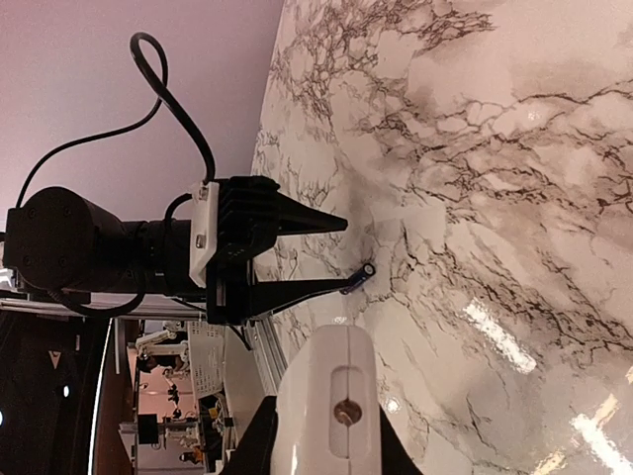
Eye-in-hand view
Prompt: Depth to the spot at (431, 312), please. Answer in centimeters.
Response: 18.3 cm

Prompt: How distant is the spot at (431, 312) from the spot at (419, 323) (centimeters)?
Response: 1.3 cm

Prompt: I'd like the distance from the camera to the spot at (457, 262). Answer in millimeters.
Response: 168 mm

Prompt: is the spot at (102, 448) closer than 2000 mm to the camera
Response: no

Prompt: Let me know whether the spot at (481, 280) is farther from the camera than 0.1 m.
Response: yes

